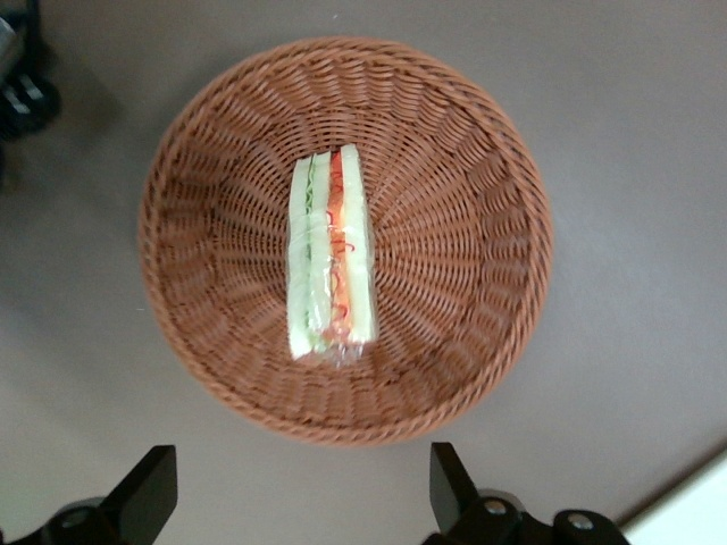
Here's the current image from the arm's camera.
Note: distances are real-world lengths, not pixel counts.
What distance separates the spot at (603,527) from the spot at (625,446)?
A string stretched from the spot at (603,527) to the spot at (625,446) would measure 35.6 centimetres.
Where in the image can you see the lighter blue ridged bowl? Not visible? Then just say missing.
missing
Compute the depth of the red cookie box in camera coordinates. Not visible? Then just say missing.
missing
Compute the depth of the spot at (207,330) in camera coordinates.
The depth of the spot at (207,330) is 35.0 centimetres.
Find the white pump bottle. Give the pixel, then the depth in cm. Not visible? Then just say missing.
missing
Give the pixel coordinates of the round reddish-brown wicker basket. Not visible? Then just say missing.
(477,204)
